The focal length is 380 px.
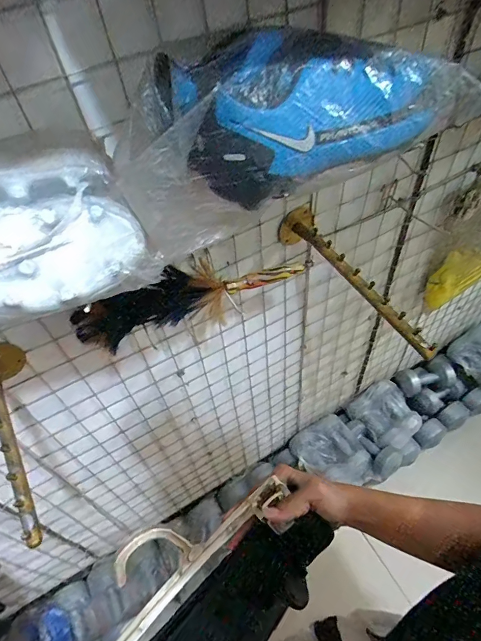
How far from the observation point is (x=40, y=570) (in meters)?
1.00

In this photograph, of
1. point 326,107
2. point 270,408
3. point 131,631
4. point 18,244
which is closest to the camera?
point 18,244

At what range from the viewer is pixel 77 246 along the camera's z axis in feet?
0.95

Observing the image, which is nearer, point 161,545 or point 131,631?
point 131,631

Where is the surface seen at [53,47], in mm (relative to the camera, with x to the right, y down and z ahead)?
(-165, -241, 340)

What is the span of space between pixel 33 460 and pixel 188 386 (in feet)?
1.02

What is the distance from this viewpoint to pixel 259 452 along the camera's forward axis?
4.012 feet

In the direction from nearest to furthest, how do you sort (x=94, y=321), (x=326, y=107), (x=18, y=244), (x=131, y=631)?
1. (x=18, y=244)
2. (x=326, y=107)
3. (x=131, y=631)
4. (x=94, y=321)

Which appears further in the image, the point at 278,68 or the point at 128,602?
the point at 128,602

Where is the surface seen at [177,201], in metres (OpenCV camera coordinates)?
(-0.051, -0.096, 0.310)

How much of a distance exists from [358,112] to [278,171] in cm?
9.2

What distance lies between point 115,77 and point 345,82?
220 mm

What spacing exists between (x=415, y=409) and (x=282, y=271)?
1.03 meters

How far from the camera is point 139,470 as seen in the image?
0.93 m

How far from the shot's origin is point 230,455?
1.13 metres

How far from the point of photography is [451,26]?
1.573 ft

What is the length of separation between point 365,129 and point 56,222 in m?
0.27

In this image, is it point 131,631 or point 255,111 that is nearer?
point 255,111

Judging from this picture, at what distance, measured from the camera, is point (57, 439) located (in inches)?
27.72

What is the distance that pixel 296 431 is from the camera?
4.149 ft

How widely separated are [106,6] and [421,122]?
0.986 feet

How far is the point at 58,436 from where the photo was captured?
2.301 ft

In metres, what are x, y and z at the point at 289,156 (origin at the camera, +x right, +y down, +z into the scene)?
(0.039, -0.131, 0.306)
